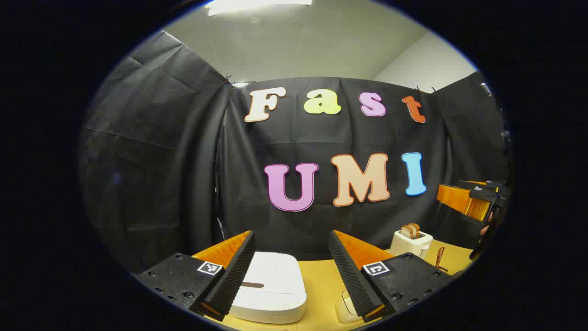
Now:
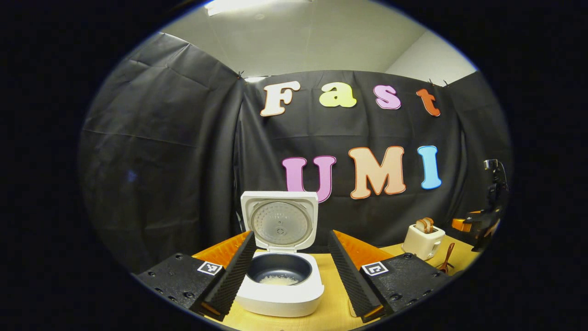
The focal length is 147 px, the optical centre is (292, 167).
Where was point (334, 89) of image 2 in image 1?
[319, 96]
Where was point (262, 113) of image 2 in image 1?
[246, 118]
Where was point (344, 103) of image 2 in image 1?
[328, 110]
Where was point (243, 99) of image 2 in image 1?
[228, 103]
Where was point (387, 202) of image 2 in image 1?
[370, 209]
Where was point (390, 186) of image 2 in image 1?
[374, 193]
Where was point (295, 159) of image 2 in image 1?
[277, 166]
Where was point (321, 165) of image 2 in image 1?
[303, 173]
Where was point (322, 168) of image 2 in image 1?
[304, 175]
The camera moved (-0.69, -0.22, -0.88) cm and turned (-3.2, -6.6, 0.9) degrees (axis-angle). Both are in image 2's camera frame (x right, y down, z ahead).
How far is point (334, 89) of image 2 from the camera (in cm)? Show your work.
In image 1: (319, 96)
Lens distortion: too large to triangulate
Estimated depth ≈ 80.2 cm
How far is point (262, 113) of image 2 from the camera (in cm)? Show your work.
In image 1: (246, 118)
Lens distortion: too large to triangulate
Estimated depth ≈ 93.1 cm
